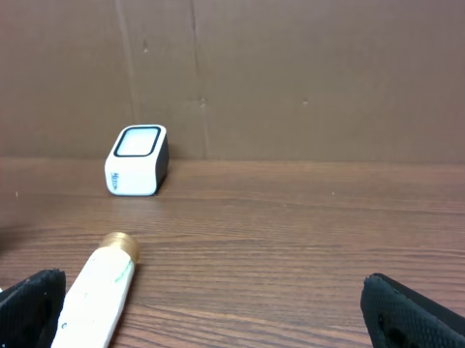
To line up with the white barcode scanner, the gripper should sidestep left.
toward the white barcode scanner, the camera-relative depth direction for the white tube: farther
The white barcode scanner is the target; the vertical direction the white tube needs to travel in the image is up.
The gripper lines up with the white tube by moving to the left.
